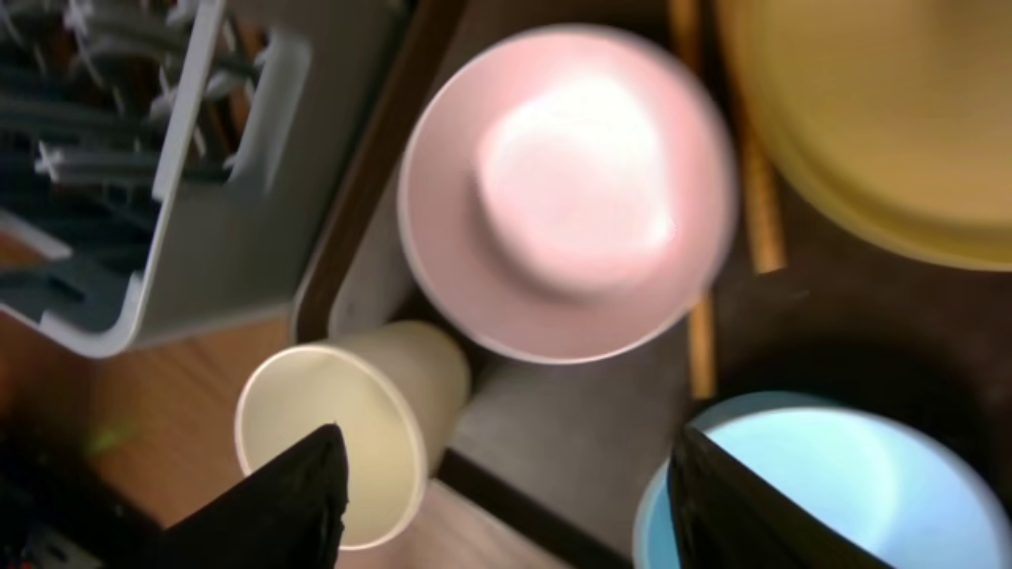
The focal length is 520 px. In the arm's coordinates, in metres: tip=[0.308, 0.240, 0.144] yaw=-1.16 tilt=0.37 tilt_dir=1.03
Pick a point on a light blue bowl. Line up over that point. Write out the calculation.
Light blue bowl: at (883, 484)
Going straight down, the gripper lands at: (564, 337)
Offset right in the picture ≈ 0.130 m
Offset up in the picture ≈ -0.063 m
Picture right, in the arm's axes = (cos(yaw), sin(yaw)) = (cos(-1.16), sin(-1.16)) = (0.399, -0.917)
Picture up, in the arm's axes = (-sin(yaw), cos(yaw)) = (0.917, 0.399)
Move = offset right · picture right + offset up · picture up = 0.130 · (0.399, -0.917) + (-0.063) · (0.917, 0.399) = (-0.006, -0.144) m
Goal = tip + move = (0.308, 0.240) + (-0.006, -0.144) = (0.302, 0.096) m
Length of the move = √((-0.006)² + (-0.144)²) = 0.144 m
Lined up already (within 0.02 m)? 0.144 ≥ 0.02, so no
